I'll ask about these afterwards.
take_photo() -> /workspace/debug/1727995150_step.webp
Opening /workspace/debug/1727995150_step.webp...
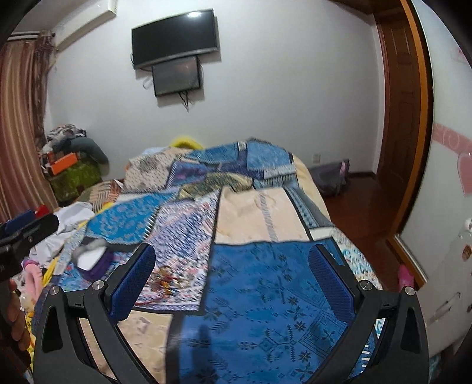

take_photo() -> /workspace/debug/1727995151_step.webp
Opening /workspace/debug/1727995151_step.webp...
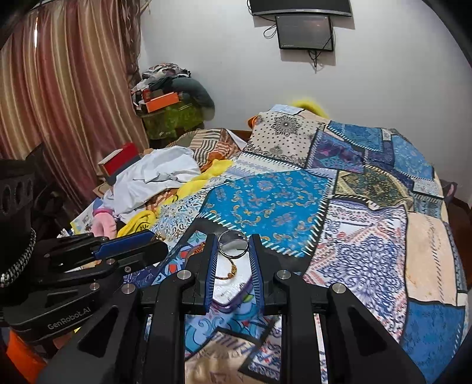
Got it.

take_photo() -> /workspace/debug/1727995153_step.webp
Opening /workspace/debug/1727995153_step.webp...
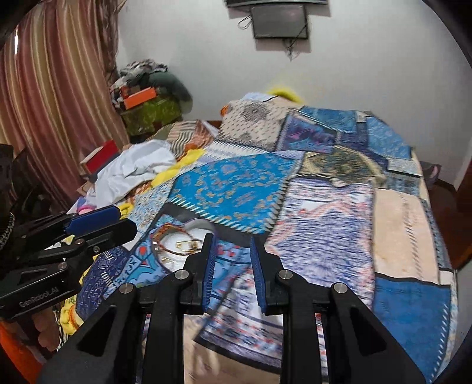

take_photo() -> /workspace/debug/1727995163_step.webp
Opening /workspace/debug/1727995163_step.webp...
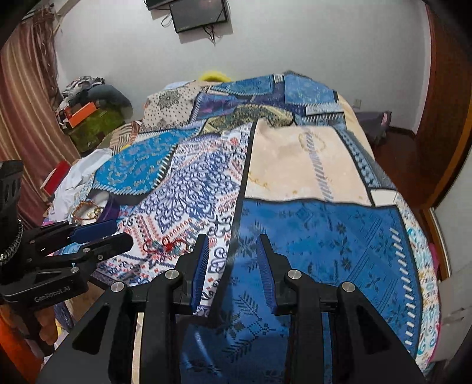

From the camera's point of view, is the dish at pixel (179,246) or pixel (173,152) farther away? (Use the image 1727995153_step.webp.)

Pixel (173,152).

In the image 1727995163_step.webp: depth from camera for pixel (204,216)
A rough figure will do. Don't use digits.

One hundred ninety millimetres.

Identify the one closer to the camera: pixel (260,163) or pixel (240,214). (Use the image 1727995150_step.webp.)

Pixel (240,214).

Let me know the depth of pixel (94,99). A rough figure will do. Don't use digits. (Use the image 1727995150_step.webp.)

One thousand two hundred fifty-one millimetres.

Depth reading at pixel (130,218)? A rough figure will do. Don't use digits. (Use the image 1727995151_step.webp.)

Five hundred ninety-four millimetres.

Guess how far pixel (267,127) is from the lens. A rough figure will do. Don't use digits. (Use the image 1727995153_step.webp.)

Five hundred eighty-one millimetres.

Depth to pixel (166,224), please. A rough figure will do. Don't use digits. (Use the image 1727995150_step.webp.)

Three hundred eighty-seven millimetres.

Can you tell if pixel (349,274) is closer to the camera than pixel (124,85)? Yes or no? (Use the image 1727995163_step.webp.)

Yes.

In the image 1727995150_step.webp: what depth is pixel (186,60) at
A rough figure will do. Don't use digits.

One thousand one hundred twenty-five millimetres.

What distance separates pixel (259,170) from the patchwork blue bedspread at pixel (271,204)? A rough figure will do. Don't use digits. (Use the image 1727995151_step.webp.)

Two hundred fifty-one millimetres.

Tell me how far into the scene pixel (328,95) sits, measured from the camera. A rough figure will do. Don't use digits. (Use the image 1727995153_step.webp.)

One thousand eighty-seven millimetres.

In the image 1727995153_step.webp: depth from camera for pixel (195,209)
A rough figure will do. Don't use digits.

Three hundred twenty-three millimetres.

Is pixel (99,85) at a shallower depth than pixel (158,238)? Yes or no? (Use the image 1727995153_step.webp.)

No.

